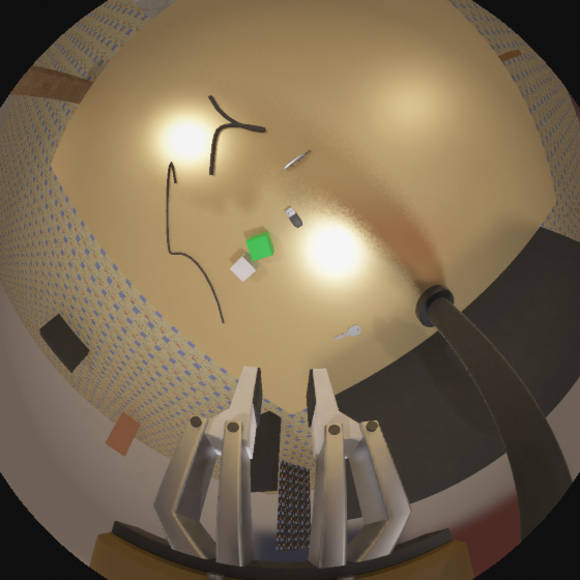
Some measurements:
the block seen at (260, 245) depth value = 0.297 meters
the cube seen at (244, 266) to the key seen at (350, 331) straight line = 0.231 meters
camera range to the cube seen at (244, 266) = 0.314 meters
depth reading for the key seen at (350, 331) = 0.393 meters
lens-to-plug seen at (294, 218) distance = 0.299 meters
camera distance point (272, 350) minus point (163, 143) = 0.169 meters
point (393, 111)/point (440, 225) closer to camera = Point (393, 111)
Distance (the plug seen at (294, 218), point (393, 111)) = 0.248 meters
